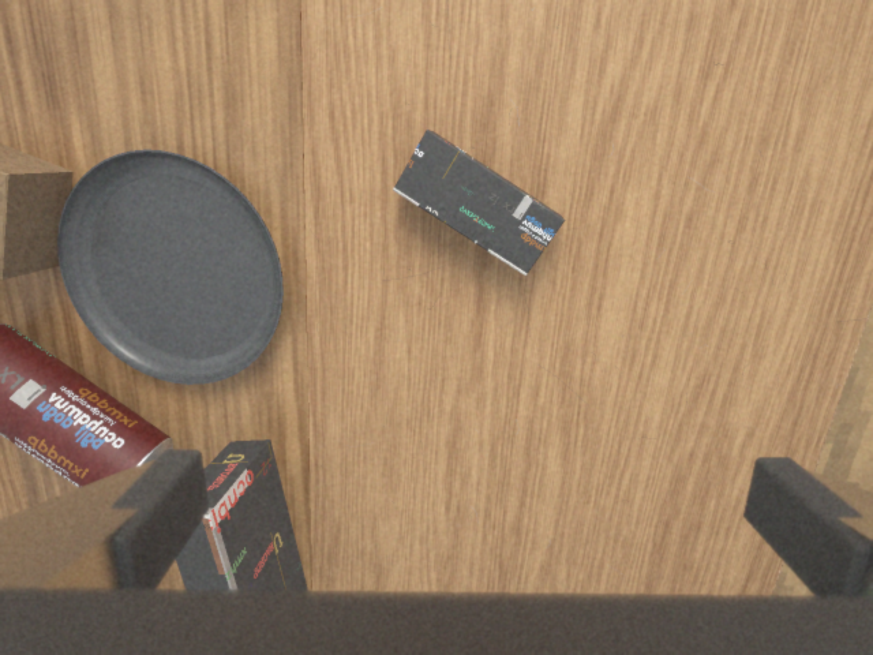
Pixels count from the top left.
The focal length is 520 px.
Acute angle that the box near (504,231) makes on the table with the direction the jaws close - 31°
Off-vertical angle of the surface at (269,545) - 0°
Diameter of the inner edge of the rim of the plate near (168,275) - 139 millimetres
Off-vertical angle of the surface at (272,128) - 90°
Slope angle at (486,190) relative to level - 0°
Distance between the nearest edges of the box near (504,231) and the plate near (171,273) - 77 millimetres
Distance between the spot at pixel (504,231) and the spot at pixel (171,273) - 205 millimetres
